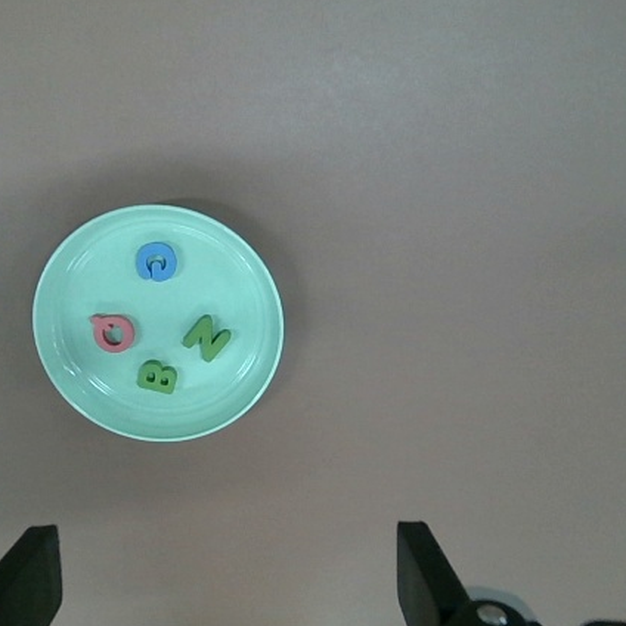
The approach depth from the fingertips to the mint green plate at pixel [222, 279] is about 31.0 cm.
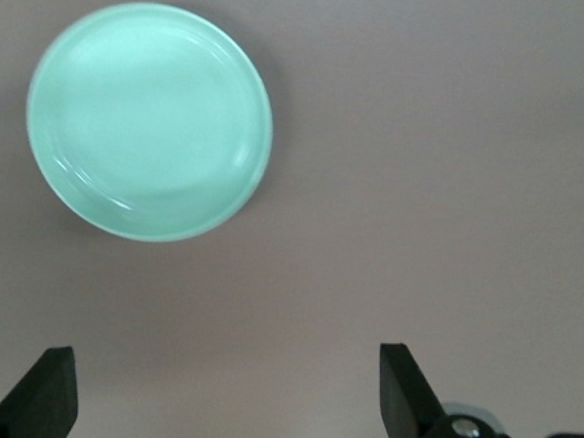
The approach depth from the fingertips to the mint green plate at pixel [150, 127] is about 29.2 cm.
